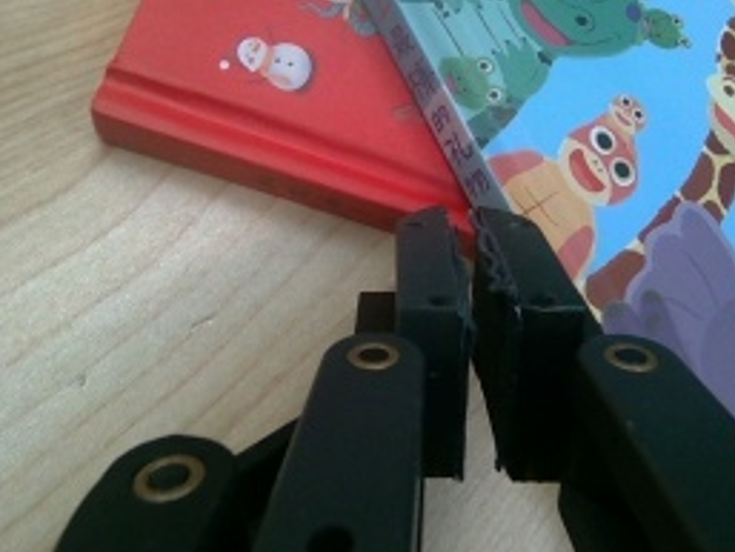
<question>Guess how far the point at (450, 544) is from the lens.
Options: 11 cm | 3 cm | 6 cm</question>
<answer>11 cm</answer>
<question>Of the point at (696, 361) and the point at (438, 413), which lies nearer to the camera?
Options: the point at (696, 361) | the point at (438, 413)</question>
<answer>the point at (438, 413)</answer>
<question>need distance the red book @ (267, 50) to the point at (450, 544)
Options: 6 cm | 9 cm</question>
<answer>9 cm</answer>
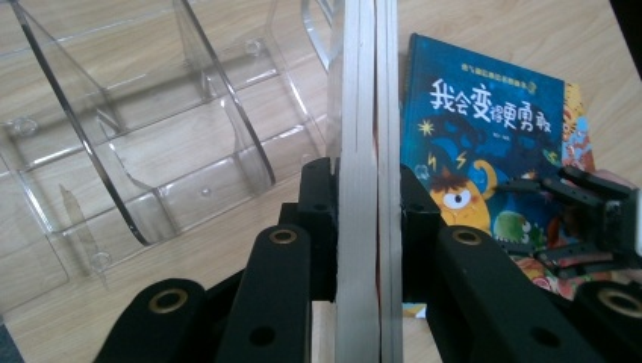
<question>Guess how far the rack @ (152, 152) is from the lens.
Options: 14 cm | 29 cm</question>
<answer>29 cm</answer>
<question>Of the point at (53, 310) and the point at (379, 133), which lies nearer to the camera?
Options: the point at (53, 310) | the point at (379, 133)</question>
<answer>the point at (379, 133)</answer>
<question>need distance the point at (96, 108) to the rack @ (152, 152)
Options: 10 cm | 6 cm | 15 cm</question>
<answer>6 cm</answer>
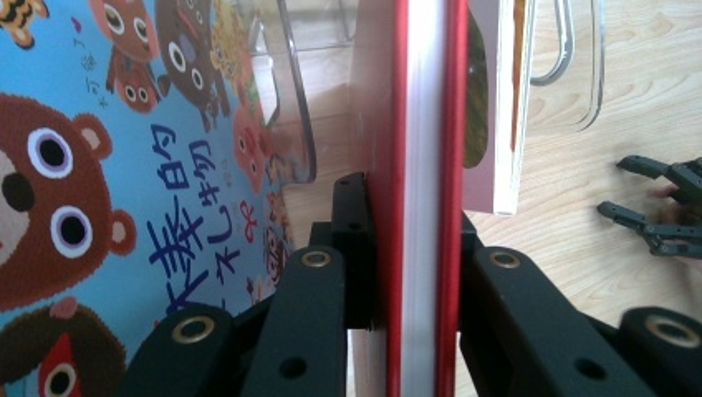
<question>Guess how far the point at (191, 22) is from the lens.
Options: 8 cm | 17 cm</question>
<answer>17 cm</answer>
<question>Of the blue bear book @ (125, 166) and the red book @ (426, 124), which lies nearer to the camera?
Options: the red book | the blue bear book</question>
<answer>the red book</answer>
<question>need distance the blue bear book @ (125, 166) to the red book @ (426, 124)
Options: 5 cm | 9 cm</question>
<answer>9 cm</answer>
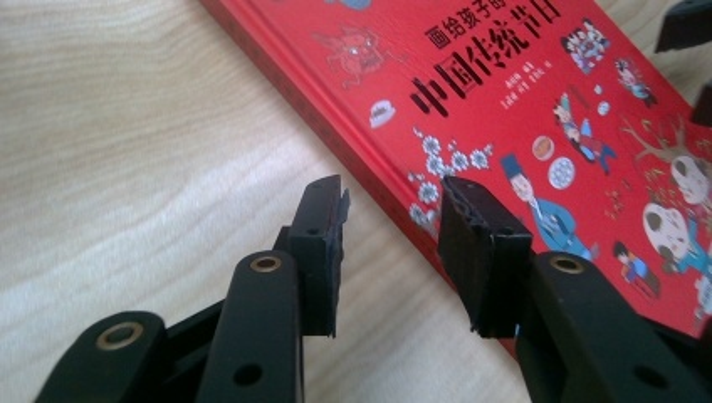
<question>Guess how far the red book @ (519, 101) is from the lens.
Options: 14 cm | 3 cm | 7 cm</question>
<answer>14 cm</answer>
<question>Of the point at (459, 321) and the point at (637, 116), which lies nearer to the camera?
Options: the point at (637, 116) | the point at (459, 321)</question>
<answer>the point at (459, 321)</answer>
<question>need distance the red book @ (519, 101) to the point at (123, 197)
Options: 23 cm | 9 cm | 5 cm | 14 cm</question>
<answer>14 cm</answer>
